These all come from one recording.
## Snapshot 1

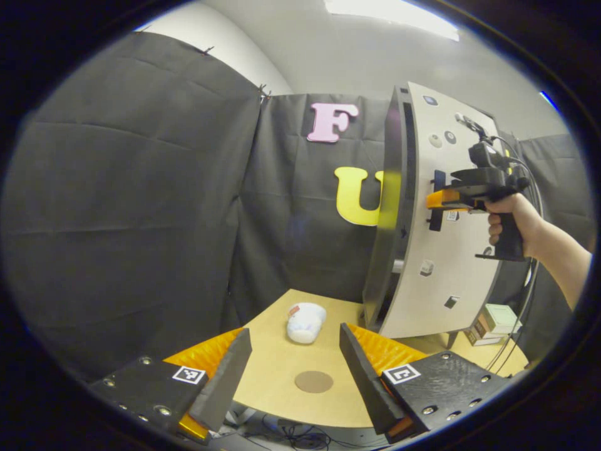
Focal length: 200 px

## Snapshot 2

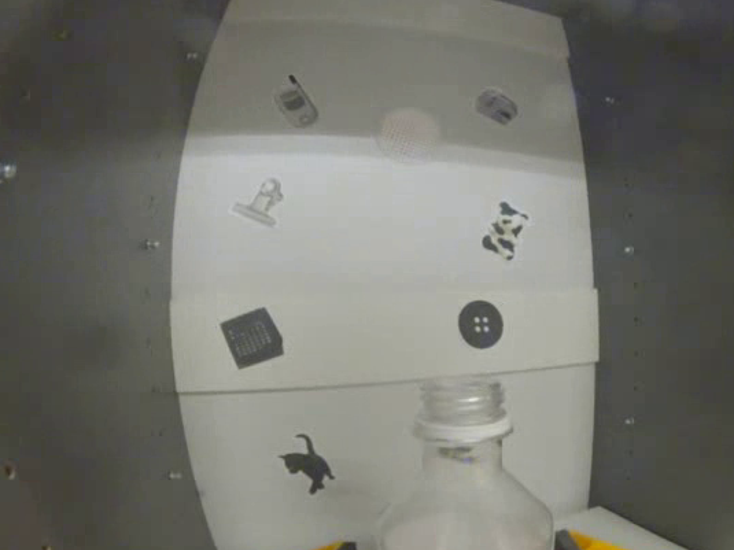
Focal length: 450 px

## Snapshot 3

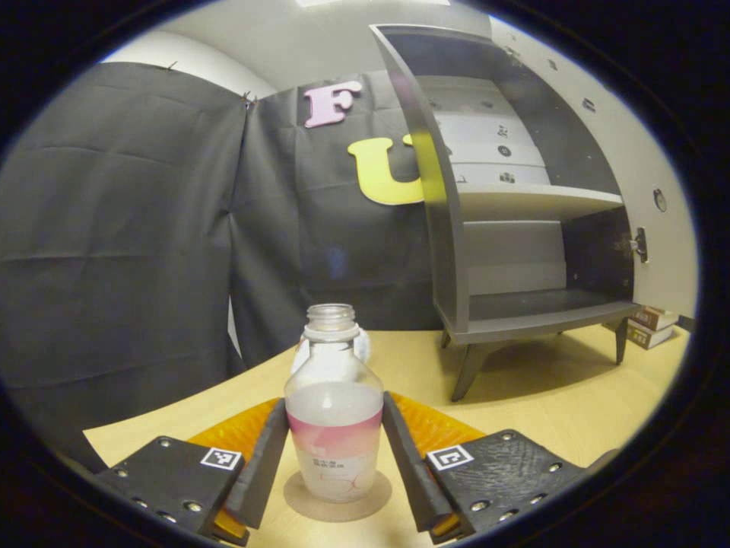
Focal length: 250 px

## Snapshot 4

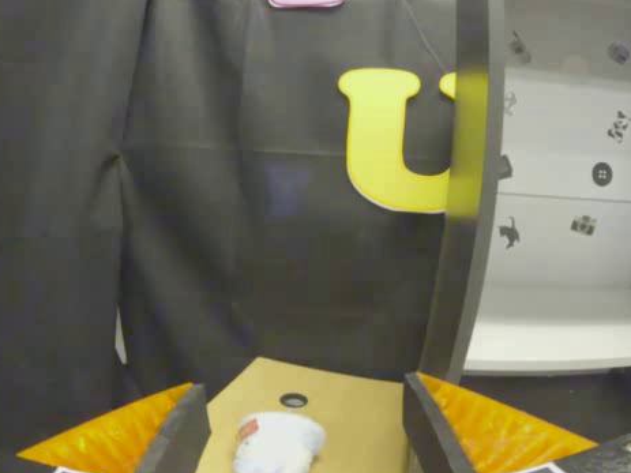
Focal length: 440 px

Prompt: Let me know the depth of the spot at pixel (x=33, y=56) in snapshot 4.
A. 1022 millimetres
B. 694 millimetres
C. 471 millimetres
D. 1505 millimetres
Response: B

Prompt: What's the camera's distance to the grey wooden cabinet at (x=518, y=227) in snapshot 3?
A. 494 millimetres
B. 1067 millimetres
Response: A

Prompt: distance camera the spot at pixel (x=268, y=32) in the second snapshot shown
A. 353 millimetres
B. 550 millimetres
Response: A

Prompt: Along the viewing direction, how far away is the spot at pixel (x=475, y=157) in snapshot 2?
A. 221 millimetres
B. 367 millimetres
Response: B

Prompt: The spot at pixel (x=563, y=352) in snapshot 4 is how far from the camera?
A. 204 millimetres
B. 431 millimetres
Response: B

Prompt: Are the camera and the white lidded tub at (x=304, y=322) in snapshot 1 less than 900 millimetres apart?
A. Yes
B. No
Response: A

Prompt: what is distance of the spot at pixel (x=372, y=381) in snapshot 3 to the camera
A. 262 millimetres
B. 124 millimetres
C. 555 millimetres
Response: B

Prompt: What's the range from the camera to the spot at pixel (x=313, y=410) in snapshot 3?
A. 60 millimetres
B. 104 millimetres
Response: B

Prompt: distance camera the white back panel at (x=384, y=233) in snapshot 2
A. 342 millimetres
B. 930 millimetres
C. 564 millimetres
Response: A

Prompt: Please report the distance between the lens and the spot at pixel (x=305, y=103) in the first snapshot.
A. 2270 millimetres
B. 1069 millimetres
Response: B

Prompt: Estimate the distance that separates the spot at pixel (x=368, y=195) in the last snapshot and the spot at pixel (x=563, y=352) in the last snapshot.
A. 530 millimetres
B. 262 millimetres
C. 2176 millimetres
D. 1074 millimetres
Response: A

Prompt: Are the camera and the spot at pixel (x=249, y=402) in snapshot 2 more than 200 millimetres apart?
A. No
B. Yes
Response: B

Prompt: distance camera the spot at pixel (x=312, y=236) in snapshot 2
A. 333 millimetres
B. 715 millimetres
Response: A

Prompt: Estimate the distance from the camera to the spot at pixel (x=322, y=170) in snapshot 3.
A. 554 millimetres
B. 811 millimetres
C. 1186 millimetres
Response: B

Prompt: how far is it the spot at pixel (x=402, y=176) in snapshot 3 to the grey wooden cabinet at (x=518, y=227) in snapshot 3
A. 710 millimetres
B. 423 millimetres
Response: B

